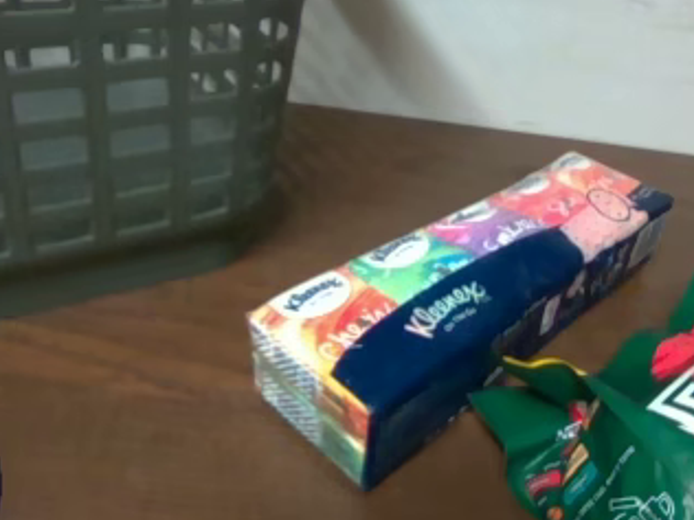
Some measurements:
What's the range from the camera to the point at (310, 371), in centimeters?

28.4 centimeters.

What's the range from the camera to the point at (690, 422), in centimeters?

26.8 centimeters.

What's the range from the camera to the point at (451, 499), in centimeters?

29.7 centimeters.

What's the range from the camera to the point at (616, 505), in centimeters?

24.6 centimeters.

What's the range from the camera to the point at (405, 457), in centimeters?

30.5 centimeters.

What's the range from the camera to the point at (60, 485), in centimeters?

29.1 centimeters.

